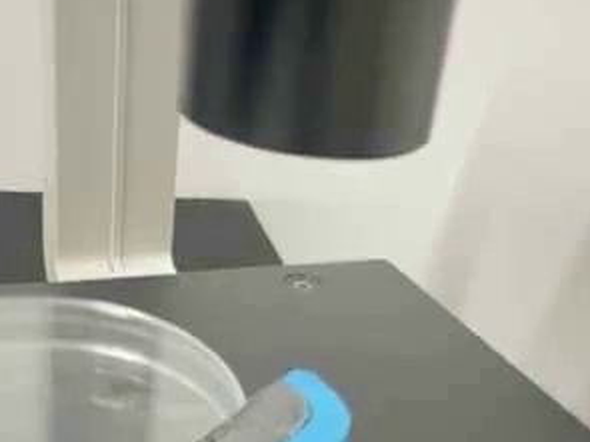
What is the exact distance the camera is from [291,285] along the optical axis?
23.7 cm

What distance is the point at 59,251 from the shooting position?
0.968 ft

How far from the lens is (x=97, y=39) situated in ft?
0.90

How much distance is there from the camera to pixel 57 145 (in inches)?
11.08
